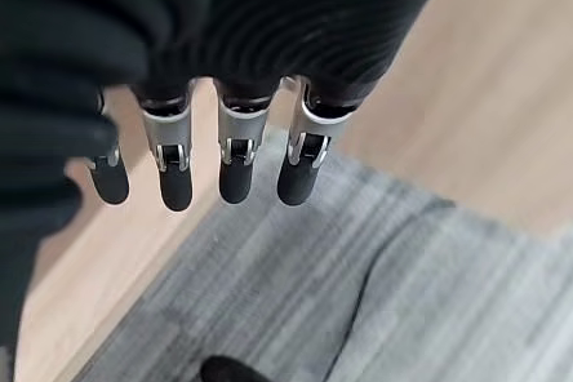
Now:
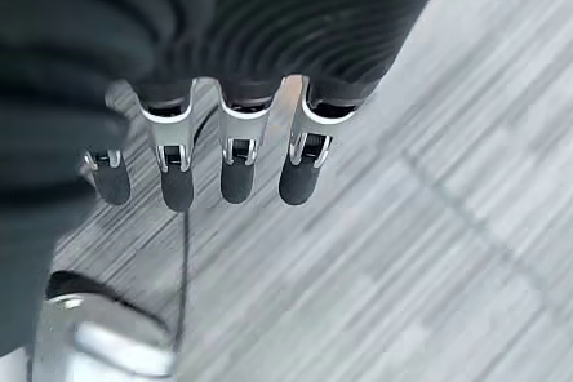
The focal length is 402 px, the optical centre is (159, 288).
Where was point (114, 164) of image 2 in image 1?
on the gripper
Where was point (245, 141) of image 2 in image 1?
on the gripper
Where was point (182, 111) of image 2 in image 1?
on the gripper
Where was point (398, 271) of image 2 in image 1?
out of view
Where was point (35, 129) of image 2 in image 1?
on the gripper
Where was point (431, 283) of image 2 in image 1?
out of view
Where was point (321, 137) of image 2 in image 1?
on the gripper
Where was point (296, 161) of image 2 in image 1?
on the gripper
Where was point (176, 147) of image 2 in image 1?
on the gripper
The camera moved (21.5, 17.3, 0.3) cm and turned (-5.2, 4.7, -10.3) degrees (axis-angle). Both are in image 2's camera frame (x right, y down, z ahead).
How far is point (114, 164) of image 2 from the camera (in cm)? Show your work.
Match in image 1: it moves with the camera, so can't triangulate
Estimated depth ≈ 15.4 cm
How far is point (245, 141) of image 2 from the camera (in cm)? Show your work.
Match in image 1: it moves with the camera, so can't triangulate
Estimated depth ≈ 17.3 cm
